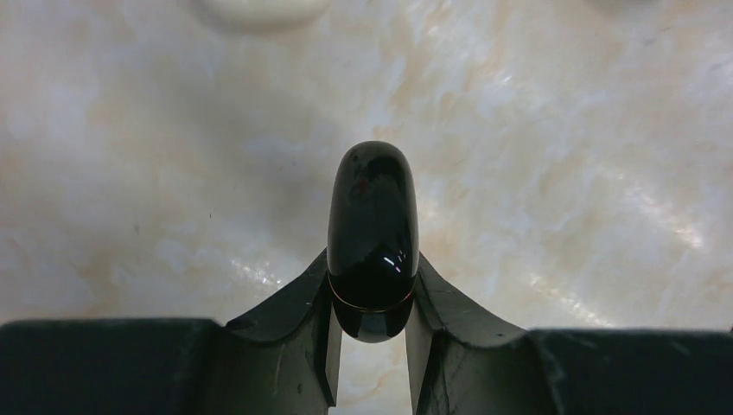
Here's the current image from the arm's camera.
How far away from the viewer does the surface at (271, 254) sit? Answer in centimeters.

It's roughly 18.1 cm from the lens.

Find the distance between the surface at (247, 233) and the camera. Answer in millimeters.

177 mm, roughly.

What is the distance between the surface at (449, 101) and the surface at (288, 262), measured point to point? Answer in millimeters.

Straight line: 110 mm.

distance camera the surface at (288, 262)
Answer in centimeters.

Somewhere near 18.3 cm.

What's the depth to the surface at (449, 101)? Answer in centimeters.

It's roughly 18.0 cm from the lens.

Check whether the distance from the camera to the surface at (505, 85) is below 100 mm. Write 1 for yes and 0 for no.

0

